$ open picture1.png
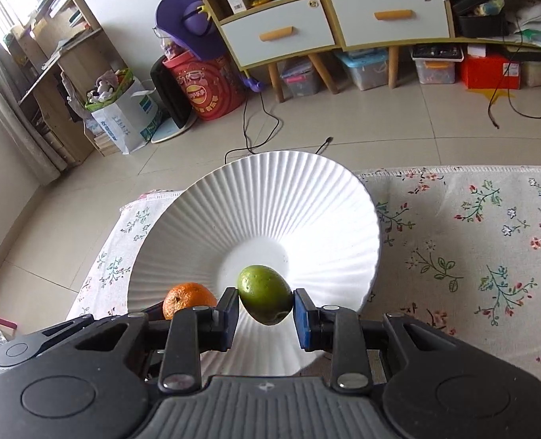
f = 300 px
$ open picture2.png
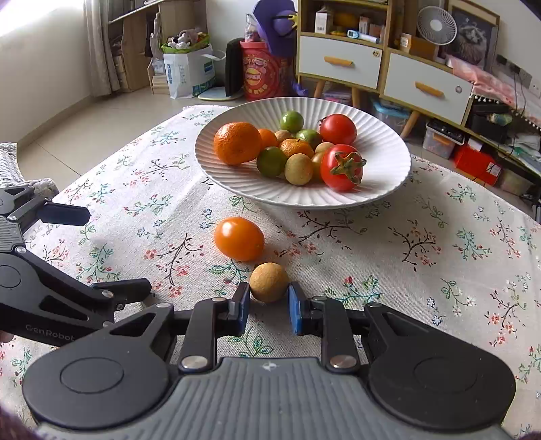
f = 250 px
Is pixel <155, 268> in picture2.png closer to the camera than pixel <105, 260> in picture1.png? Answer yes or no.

Yes

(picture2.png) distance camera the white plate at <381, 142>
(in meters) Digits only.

0.235

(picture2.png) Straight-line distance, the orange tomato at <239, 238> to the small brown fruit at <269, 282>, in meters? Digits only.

0.042

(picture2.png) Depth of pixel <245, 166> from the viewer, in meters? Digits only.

0.229

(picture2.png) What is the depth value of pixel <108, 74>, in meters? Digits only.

1.437

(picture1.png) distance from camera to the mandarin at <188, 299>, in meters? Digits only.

0.165

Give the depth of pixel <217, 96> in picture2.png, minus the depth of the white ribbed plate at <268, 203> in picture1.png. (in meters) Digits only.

1.001

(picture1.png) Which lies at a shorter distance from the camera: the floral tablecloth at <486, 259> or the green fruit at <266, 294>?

green fruit

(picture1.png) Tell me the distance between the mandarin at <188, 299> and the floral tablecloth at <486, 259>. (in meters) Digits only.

0.205

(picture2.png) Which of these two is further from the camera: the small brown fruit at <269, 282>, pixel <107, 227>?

pixel <107, 227>

